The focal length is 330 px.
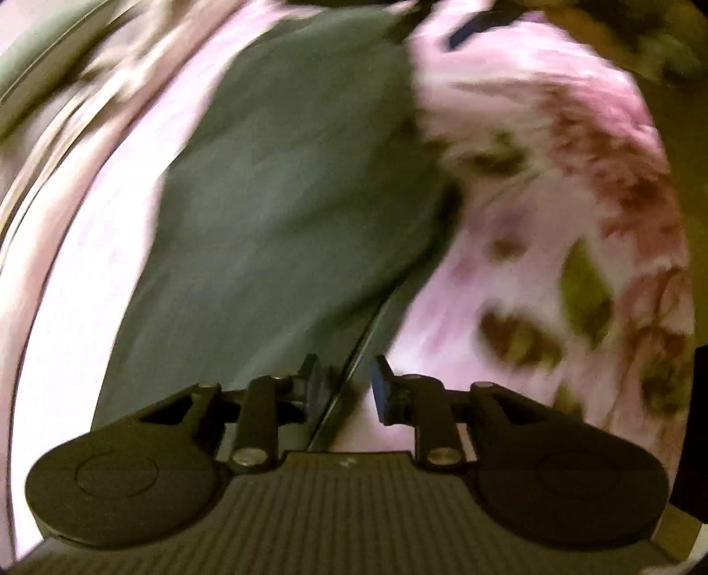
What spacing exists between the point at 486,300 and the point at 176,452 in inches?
7.17

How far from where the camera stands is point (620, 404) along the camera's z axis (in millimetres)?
150

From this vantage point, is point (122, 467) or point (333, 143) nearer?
point (122, 467)

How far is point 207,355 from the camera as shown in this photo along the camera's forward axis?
0.223m

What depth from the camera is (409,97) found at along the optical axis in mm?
247

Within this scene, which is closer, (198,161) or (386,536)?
(386,536)

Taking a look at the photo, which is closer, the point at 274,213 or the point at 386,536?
the point at 386,536

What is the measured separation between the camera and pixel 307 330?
0.207 m

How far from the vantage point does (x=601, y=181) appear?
0.655ft

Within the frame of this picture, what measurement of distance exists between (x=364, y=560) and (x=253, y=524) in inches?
0.76

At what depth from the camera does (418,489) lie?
0.175 feet

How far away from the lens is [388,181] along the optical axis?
0.733 ft

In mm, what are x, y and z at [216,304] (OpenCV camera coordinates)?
(-103, 5, 233)

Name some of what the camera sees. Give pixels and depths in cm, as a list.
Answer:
- pink bedspread (509, 274): 19.3 cm
- dark grey-green garment (283, 212): 23.0 cm

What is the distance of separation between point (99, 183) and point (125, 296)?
0.801ft

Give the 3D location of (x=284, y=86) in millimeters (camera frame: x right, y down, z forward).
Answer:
(-73, -226, 294)

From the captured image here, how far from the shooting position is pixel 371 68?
0.265 meters

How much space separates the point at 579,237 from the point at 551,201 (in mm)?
34
